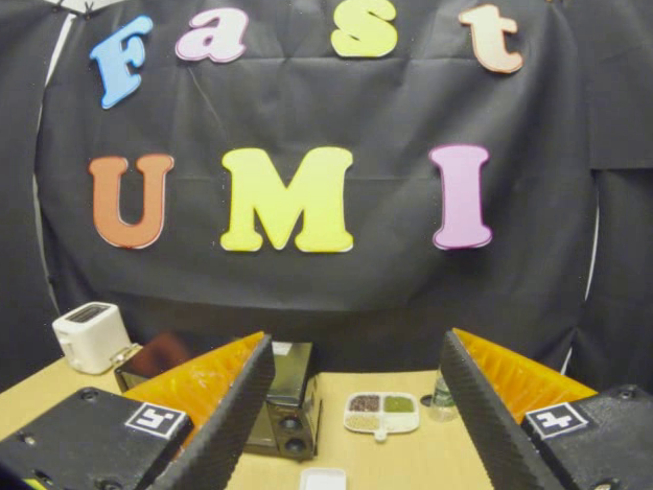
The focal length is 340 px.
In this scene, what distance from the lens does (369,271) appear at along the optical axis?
2.747 feet

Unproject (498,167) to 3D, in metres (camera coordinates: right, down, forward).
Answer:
(0.434, -0.212, 0.748)

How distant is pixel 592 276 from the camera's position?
740 millimetres

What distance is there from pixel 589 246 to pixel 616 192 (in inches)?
7.79

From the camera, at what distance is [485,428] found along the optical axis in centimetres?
8.6

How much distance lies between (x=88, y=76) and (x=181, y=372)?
1.201 meters

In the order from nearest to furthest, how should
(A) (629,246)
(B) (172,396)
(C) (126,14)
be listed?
1. (B) (172,396)
2. (A) (629,246)
3. (C) (126,14)

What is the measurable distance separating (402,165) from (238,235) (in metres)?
0.462

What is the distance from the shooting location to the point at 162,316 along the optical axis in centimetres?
87.7

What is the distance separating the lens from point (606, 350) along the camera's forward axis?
2.132ft

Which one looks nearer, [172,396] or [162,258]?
[172,396]

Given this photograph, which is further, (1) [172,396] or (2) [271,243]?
(2) [271,243]

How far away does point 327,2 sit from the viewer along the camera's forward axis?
736 millimetres

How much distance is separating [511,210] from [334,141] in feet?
1.648

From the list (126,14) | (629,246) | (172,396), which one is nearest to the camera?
(172,396)

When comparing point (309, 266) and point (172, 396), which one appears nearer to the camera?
point (172, 396)

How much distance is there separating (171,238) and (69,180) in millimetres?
466

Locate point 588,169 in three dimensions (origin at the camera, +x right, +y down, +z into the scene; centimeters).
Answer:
(72.6, -21.2, 70.3)

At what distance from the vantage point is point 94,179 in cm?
82.7

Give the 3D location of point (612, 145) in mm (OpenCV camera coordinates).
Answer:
(732, -261, 591)

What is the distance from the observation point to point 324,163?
2.672ft

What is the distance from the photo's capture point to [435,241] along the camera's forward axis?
2.636 ft

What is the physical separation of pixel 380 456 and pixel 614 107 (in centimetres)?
105.1
